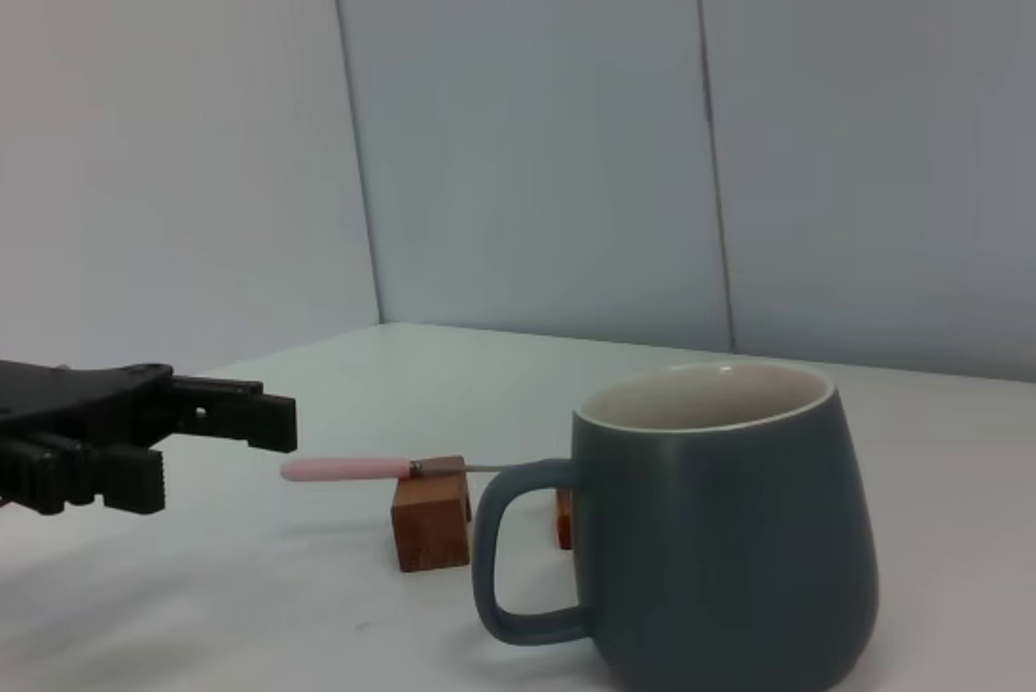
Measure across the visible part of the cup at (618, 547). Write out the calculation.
True size: about 12.0 cm
Endpoints: (475, 561), (871, 523)
Apparent size = sqrt((871 - 475)^2 + (561 - 523)^2) = 398 px
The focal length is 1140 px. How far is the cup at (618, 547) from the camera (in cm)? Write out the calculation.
Depth = focal length * true size / apparent size = 1140 * 12.0 / 398 = 34.4 cm
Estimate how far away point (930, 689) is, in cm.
34.3
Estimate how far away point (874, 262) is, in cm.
70.1
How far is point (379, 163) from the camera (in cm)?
102.2
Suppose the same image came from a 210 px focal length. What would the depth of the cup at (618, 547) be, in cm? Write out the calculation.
Depth = focal length * true size / apparent size = 210 * 12.0 / 398 = 6.3 cm
